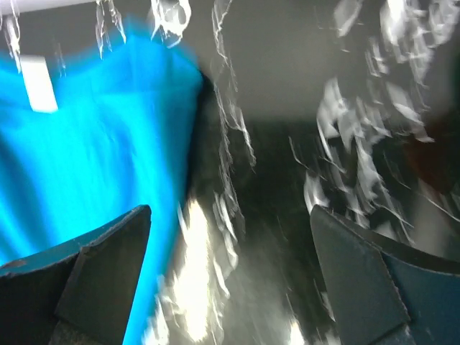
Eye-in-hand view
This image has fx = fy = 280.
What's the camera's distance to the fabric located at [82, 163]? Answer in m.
approx. 0.203 m
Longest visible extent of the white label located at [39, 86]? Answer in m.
approx. 0.043 m
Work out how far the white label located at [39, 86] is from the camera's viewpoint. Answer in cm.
approx. 20.8 cm
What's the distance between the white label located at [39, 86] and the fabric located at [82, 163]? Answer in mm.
approx. 68 mm
